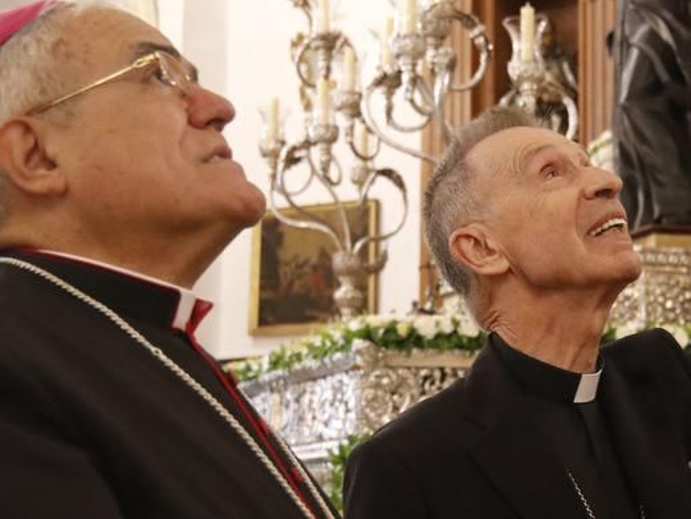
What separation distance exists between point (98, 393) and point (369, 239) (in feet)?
17.2

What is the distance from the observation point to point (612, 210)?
7.36 ft

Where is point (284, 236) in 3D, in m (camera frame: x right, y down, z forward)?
(-0.46, -0.17, 12.62)

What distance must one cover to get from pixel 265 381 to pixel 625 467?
121 inches

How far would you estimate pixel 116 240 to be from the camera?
1.62m

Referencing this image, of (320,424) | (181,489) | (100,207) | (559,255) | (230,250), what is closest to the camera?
(181,489)

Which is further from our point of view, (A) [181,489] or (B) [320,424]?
(B) [320,424]

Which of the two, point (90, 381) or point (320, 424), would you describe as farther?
point (320, 424)

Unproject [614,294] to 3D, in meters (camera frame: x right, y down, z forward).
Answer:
(0.38, 0.05, 2.28)

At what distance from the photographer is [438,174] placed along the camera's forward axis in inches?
97.6

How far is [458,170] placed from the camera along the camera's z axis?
94.0 inches

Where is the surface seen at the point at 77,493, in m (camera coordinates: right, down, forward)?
(-0.20, 0.18, 1.25)

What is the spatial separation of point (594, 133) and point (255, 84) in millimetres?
3038

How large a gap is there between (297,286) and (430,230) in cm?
1002

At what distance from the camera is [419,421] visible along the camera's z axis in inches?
86.1

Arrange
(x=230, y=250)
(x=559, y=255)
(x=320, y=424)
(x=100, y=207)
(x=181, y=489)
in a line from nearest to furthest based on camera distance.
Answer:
(x=181, y=489)
(x=100, y=207)
(x=559, y=255)
(x=320, y=424)
(x=230, y=250)

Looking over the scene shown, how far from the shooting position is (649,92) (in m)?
6.23

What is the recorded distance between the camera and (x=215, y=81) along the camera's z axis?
13049 mm

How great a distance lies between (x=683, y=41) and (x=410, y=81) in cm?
110

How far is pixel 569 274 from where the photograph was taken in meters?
2.21

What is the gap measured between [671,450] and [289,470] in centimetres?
74

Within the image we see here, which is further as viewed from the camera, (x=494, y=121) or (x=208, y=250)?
(x=494, y=121)

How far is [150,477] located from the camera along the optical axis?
4.43 ft
